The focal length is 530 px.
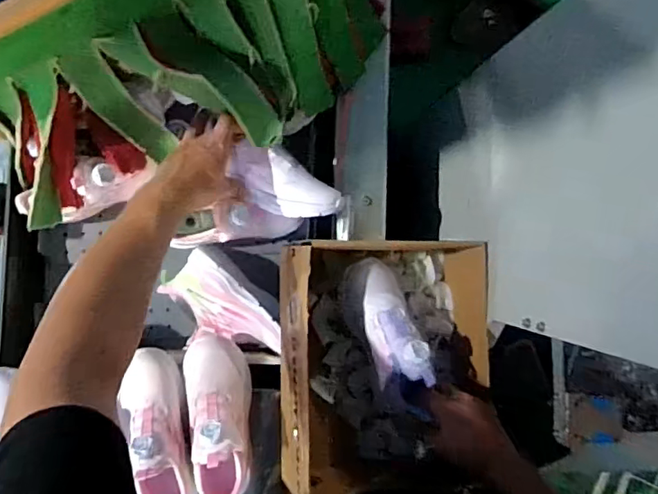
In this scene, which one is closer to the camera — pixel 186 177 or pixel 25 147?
pixel 186 177

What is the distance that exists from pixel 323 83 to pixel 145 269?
1.197ft

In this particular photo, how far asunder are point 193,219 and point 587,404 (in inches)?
20.31

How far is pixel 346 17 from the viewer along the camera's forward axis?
69.2 centimetres

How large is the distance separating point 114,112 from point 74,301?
27.7cm

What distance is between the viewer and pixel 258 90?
2.139 feet

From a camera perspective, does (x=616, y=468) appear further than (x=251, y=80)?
Yes

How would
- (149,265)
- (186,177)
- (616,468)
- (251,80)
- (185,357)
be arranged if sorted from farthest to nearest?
1. (616,468)
2. (185,357)
3. (251,80)
4. (186,177)
5. (149,265)

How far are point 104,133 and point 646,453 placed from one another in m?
1.507

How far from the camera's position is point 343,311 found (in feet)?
2.431

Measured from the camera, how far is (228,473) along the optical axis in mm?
665

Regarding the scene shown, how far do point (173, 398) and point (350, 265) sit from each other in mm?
288

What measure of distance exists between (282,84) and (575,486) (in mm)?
1345

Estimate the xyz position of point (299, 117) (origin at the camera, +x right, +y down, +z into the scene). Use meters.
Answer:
(-0.042, -0.179, 0.725)

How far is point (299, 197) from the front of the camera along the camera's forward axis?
684 mm

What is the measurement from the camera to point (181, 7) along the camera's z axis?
1.882ft

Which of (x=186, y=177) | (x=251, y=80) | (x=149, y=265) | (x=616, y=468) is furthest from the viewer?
(x=616, y=468)

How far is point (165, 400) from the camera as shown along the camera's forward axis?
0.678 metres

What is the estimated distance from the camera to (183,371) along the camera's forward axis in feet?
2.345

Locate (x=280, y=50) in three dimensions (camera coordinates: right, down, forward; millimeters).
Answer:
(-62, -244, 649)

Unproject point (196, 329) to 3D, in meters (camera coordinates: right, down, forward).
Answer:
(-0.195, 0.119, 0.779)

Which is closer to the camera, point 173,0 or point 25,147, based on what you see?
point 173,0

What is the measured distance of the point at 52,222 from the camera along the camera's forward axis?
0.675m
